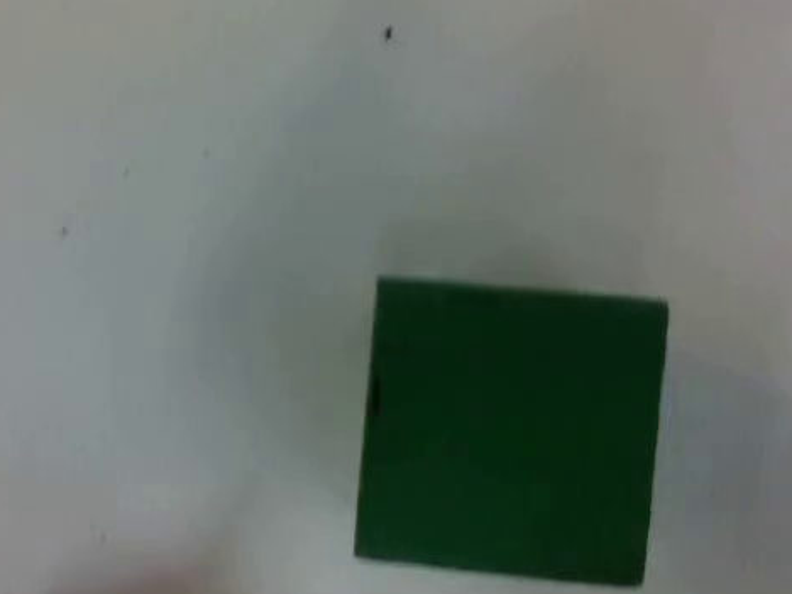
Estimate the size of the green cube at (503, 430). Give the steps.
Actual span ≈ 4.9 cm
Opposite edges: (366, 418), (656, 444)
Span in pixels = √((656 − 366)² + (444 − 418)²) = 291 px
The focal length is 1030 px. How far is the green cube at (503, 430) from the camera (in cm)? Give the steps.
Distance = focal length × actual span ÷ span in pixels = 1030 × 4.9 ÷ 291 = 17.3 cm
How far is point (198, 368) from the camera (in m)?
0.232
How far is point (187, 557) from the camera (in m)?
0.233
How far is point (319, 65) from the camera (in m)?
0.228
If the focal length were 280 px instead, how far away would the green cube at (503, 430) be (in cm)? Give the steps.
Distance = focal length × actual span ÷ span in pixels = 280 × 4.9 ÷ 291 = 4.7 cm
